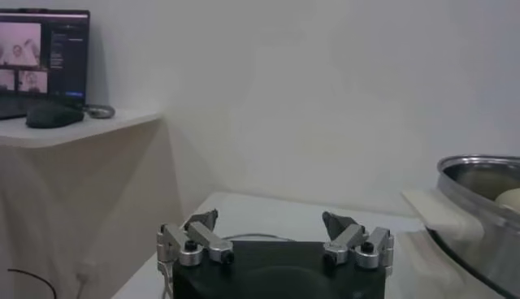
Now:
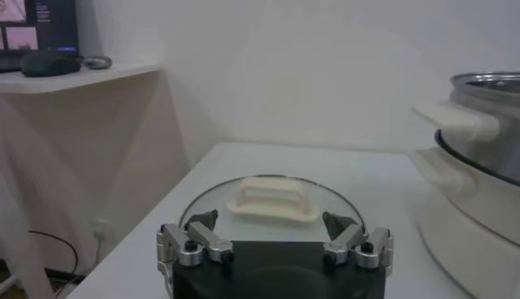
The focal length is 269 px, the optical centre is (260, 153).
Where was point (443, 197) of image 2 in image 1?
[432, 284]
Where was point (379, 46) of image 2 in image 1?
[372, 110]
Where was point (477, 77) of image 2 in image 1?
[463, 160]
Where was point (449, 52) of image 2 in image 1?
[439, 120]
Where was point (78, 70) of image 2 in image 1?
[81, 119]
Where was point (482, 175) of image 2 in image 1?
[468, 274]
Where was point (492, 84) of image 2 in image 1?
[479, 166]
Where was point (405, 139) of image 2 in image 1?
[398, 199]
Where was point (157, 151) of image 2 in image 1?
[151, 195]
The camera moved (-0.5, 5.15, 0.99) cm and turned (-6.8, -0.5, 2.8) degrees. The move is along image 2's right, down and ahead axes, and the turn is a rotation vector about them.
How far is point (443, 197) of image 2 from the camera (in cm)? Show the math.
Same point in image 1: (432, 284)
Lens distortion: small
Without the rotation = (432, 284) rotated by (6.8, 0.5, -2.8) degrees = (432, 239)
Parallax in y = 239 − 197 = 42 px
Pixels from centre = 239 − 153 = 86 px
Depth = (focal length × move down − pixels from centre × move ahead) ÷ parallax = (269 × 5.15 − 86 × 0.99) ÷ 42 = (1385.35 − 85.14) ÷ 42 = 1300.21 ÷ 42 = 31.0 cm
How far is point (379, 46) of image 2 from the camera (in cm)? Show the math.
Same point in image 1: (372, 110)
Lens distortion: small
Without the rotation = (372, 110) rotated by (6.8, 0.5, -2.8) degrees = (375, 71)
Parallax in y = 71 − 46 = 25 px
Pixels from centre = 71 − 153 = -82 px
Depth = (focal length × move down − pixels from centre × move ahead) ÷ parallax = (269 × 5.15 − (-82) × 0.99) ÷ 25 = (1385.35 − (-81.18)) ÷ 25 = 1466.53 ÷ 25 = 58.7 cm
